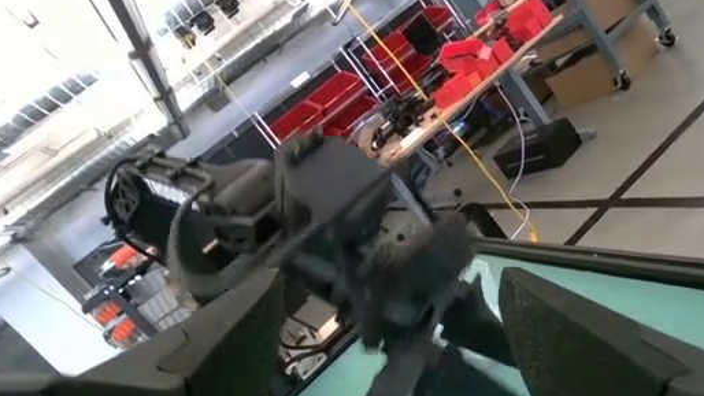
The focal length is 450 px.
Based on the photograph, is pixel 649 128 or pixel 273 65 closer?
pixel 649 128

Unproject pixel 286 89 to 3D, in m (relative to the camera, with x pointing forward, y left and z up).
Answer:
(4.661, 0.685, 1.129)

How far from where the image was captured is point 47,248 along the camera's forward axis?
168.05 inches

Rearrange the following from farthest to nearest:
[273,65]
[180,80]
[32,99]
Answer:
[273,65]
[180,80]
[32,99]

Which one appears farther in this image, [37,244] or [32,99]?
[37,244]

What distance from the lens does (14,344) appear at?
409.6 cm

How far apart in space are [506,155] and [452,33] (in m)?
1.427

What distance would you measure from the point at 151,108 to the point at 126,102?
270 millimetres

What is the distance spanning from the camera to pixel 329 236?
11.67 inches

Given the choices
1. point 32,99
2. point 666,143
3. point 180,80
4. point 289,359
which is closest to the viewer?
point 289,359

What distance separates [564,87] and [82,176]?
14.371 feet

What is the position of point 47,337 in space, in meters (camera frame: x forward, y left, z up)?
(4.213, 2.976, -1.363)

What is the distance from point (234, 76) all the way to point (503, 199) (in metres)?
2.999

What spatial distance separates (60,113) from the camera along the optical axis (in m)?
3.596

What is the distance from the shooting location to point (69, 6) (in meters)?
3.073

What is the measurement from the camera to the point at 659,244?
1718 mm

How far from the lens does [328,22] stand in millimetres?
4758

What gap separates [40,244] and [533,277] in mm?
5201

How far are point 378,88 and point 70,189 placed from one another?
3160 millimetres

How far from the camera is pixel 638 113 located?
2.787 metres

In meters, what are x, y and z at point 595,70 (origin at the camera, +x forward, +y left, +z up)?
(3.312, -1.800, 0.943)

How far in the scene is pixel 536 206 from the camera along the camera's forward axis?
105.25 inches
